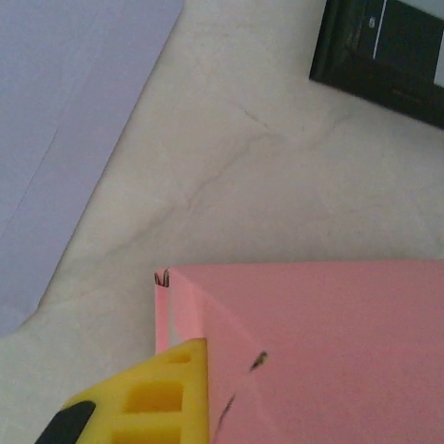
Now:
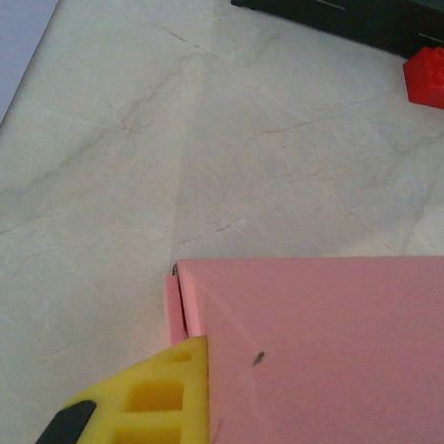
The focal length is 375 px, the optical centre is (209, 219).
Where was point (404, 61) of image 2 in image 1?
out of view
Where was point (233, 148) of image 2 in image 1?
[282, 232]
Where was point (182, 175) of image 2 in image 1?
[232, 255]
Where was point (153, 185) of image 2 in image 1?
[206, 263]
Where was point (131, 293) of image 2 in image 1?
hidden
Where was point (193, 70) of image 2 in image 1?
[259, 152]
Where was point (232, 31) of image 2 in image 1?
[304, 110]
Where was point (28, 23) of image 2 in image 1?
[120, 102]
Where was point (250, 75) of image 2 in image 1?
[312, 158]
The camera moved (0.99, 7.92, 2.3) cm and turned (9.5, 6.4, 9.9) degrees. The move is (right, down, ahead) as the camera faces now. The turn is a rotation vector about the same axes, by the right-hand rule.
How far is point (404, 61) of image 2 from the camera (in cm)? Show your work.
Match in image 1: out of view, so can't triangulate
Depth by eye ~ 26.8 cm
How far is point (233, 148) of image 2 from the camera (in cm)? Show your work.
Match in image 1: (282, 232)
Lens distortion: small
With the camera's turn undone = (282, 232) rotated by (-9.5, -6.4, -9.9) degrees = (247, 285)
Shift in y = 285 - 148 = 137 px
Pixels from centre = 285 - 219 = 66 px
Depth = (focal length * move down - pixels from centre * move ahead) / shift = (375 * 7.92 - 66 * 2.3) / 137 = (2970 - 151.8) / 137 = 2818.2 / 137 = 20.6 cm
